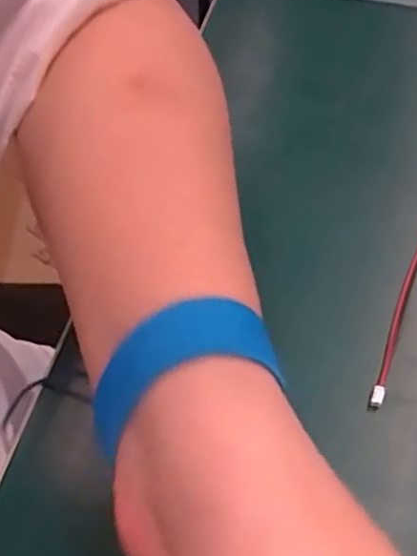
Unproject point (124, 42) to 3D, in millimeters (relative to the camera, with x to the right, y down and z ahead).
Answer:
(-29, -82, 242)

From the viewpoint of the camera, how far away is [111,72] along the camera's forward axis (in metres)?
0.233

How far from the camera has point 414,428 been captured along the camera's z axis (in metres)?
0.247

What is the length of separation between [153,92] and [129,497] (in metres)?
0.135

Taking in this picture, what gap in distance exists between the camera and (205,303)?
16.4 centimetres

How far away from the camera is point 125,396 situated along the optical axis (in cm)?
17.0

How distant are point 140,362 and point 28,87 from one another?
0.442 feet

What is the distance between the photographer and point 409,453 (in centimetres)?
24.2

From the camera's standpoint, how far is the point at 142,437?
0.156 meters

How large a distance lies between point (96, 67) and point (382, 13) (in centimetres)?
21.2

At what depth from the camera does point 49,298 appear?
73.2cm

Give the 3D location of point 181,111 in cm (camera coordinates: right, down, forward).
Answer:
(-0.9, -5.8, 23.7)

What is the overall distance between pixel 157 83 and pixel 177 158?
0.027m

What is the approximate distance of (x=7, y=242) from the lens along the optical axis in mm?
795

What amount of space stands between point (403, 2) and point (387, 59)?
0.118 ft

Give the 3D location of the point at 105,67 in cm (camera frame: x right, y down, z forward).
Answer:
(-3.5, -7.1, 23.5)

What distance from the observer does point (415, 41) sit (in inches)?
14.37
